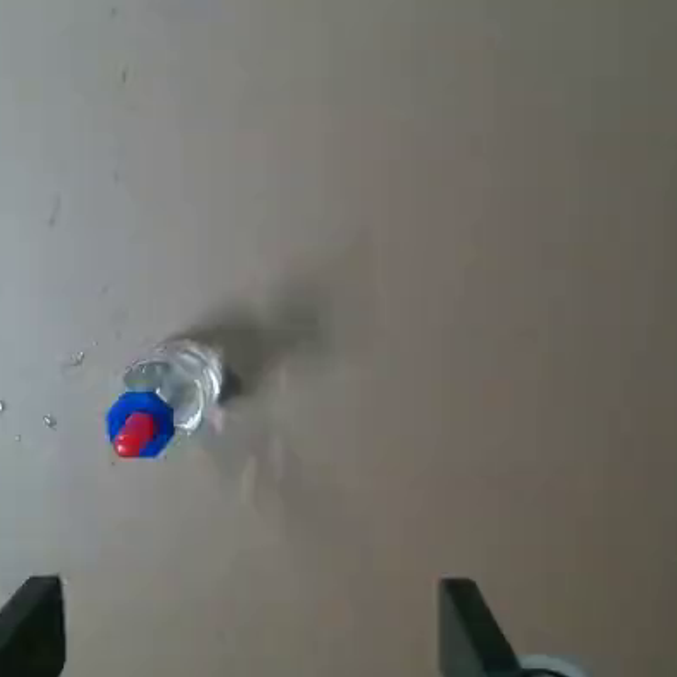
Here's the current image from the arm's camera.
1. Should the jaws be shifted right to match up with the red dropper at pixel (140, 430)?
No
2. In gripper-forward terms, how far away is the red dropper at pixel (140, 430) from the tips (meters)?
0.182 m along the approach axis.
